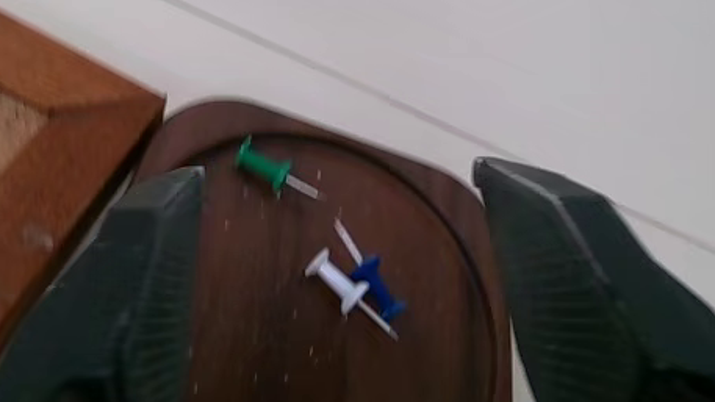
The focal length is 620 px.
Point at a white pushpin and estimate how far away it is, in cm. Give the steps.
Pixel: (349, 291)
Edge pixels: (314, 258), (395, 338)
Span in pixels = √((395 - 314)² + (338 - 258)²) = 114 px
True span ≈ 2.5 cm
Depth = focal length · true span / span in pixels = 620 · 2.5 / 114 = 13.6 cm
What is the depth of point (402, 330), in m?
0.139
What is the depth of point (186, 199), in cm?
9.7
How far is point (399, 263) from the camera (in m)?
0.149
